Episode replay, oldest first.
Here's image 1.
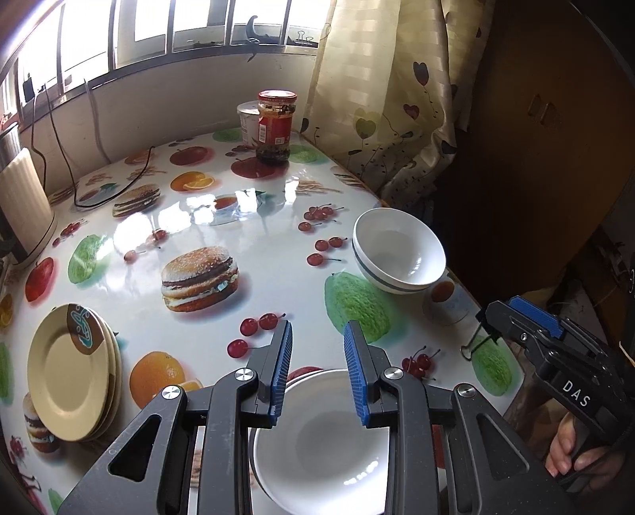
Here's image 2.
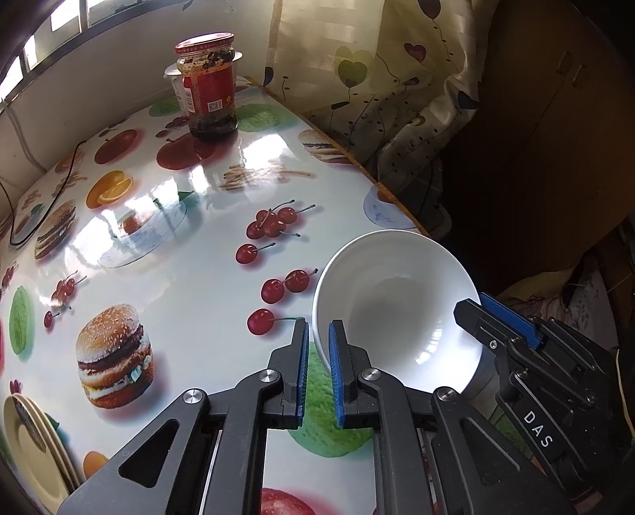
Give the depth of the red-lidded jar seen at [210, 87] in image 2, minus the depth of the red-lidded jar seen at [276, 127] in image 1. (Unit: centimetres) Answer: -16.8 cm
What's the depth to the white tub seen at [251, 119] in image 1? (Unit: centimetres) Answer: 39.4 cm
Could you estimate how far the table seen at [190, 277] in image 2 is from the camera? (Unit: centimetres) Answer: 17.9 cm
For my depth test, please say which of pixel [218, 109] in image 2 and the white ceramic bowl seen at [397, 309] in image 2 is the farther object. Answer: pixel [218, 109] in image 2
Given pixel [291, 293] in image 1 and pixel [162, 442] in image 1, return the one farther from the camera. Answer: pixel [291, 293] in image 1
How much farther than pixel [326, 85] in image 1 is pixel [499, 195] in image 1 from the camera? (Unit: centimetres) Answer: 23.0 cm
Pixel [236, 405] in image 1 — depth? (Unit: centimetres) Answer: 6.3 cm
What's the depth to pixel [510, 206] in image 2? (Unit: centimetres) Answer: 59.5 cm
